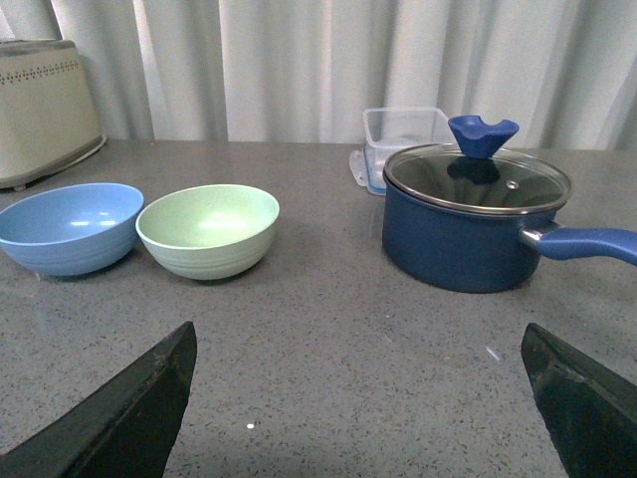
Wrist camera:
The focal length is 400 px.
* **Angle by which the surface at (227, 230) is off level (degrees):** 38 degrees
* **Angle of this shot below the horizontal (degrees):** 30 degrees
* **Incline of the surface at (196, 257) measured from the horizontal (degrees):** 79 degrees
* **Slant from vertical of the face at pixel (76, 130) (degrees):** 0 degrees
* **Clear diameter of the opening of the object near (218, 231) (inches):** 5.1 inches
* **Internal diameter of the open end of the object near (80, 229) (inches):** 5.2 inches
